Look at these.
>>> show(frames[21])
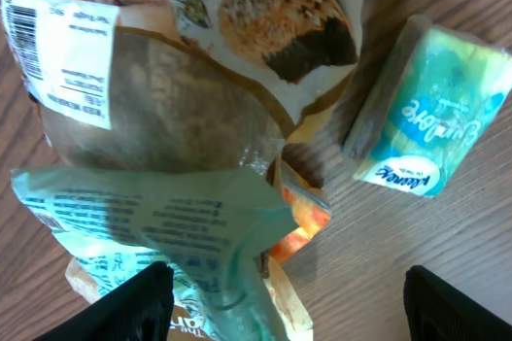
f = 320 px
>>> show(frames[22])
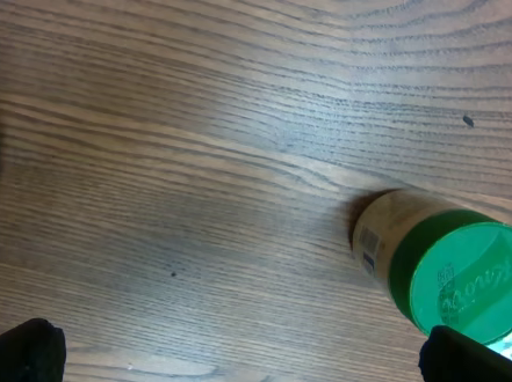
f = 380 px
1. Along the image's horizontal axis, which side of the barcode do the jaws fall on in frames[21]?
right
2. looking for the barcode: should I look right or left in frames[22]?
right
